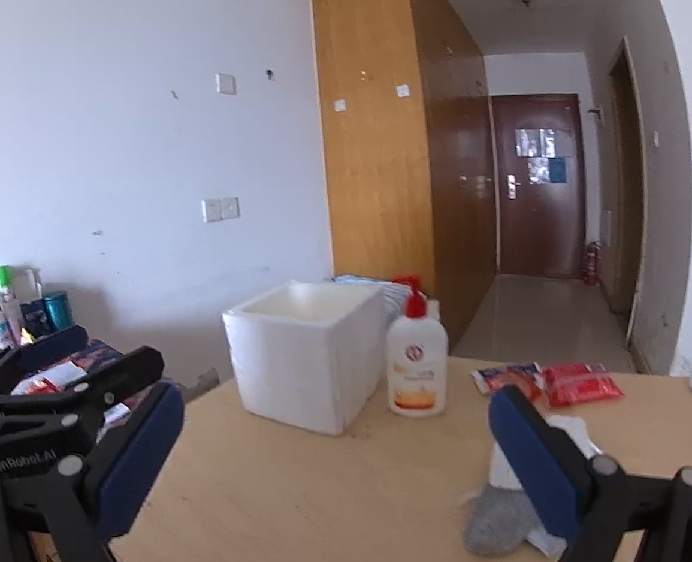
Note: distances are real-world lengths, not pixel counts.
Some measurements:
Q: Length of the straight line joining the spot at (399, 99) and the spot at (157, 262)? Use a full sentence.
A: Taking depth into account, the spot at (399, 99) and the spot at (157, 262) are 1.31m apart.
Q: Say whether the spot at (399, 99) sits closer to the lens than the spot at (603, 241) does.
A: yes
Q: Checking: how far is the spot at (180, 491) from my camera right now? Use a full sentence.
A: The spot at (180, 491) is at a depth of 0.34m.
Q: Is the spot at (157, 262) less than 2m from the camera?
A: yes
